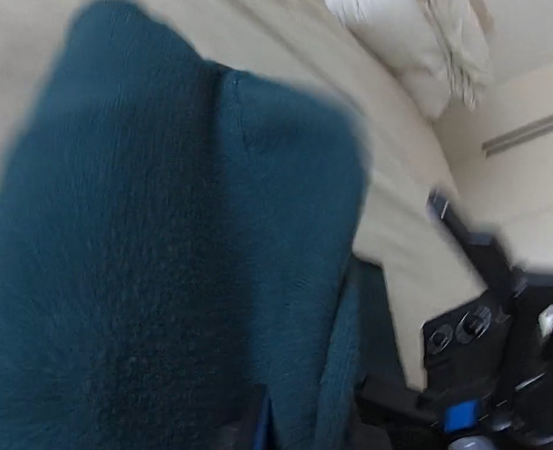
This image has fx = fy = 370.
point <517, 239> depth estimate	165.6 centimeters
distance point <1, 355> to point <517, 239>	208.5 centimeters
larger camera distance point <456, 363> or point <154, 326>	point <456, 363>
point <119, 315> z distance from camera	12.2 centimeters
point <1, 355> or point <440, 254> in front	point <1, 355>
